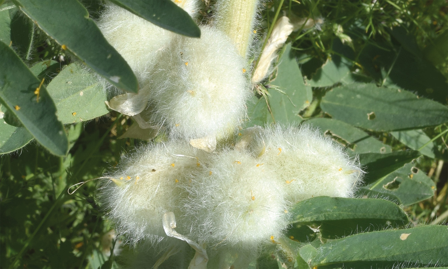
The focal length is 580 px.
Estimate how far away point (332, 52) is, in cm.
16.6
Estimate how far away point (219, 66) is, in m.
0.11
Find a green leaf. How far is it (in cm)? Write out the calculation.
Position in the image: (347, 215)
Endpoints: (292, 213), (406, 215)
Span in pixels = sqrt((406 - 292)^2 + (215 - 213)^2) = 114 px
Actual span ≈ 2.3 cm
Distance = focal length * actual span / span in pixels = 580 * 2.3 / 114 = 11.7 cm
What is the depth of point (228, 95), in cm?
11.5
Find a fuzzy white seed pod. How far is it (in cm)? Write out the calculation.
Position in the image: (307, 162)
Endpoints: (243, 137), (357, 185)
Span in pixels = sqrt((357 - 243)^2 + (185 - 137)^2) = 124 px
Actual span ≈ 2.6 cm
Distance = focal length * actual span / span in pixels = 580 * 2.6 / 124 = 12.2 cm
